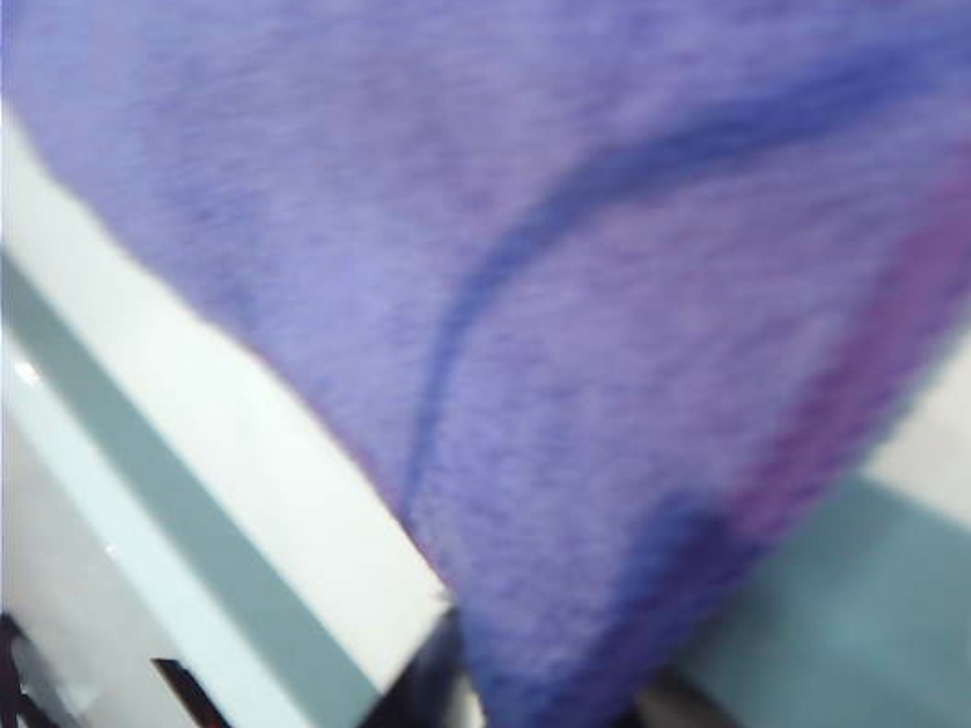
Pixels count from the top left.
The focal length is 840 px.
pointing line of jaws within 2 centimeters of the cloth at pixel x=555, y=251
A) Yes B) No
B)
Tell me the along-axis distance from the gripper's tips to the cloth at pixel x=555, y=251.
0.5 centimeters
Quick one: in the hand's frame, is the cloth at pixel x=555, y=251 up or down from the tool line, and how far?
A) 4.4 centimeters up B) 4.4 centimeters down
A)
